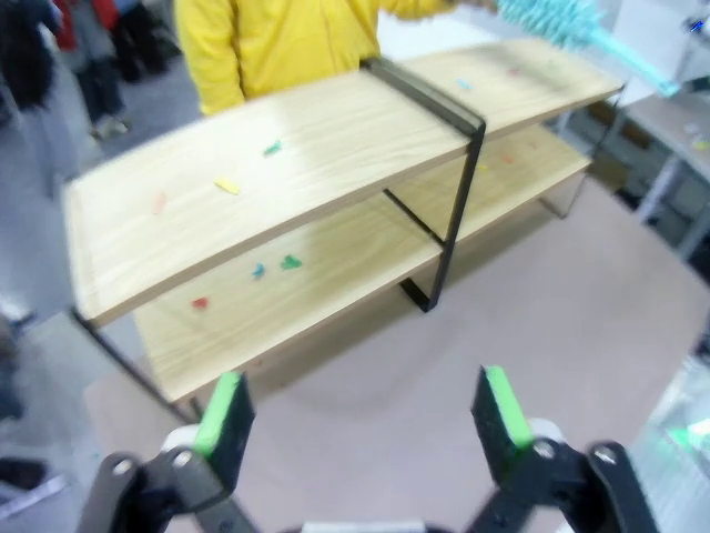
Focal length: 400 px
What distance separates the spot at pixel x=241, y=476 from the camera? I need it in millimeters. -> 502 mm
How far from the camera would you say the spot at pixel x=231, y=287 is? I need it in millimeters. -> 502 mm
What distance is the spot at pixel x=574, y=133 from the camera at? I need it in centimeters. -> 207.7 cm
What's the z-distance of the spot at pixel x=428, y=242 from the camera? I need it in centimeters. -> 54.7 cm
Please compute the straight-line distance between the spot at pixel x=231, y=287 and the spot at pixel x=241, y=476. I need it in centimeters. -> 26.9 cm
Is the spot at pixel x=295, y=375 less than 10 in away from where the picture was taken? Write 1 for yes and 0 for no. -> 0
